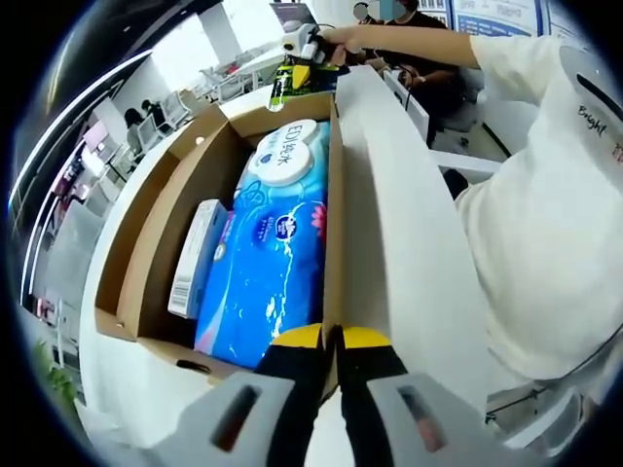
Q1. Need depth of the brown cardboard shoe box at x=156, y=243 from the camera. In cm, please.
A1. 14.1cm.

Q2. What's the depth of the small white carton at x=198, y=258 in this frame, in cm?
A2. 15.1cm.

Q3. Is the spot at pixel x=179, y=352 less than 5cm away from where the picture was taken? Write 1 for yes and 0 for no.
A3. 0

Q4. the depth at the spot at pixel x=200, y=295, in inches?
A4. 5.7in.

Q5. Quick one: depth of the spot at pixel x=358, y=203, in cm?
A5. 22.5cm.

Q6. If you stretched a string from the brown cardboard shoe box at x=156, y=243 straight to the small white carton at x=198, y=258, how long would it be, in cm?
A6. 4.9cm.

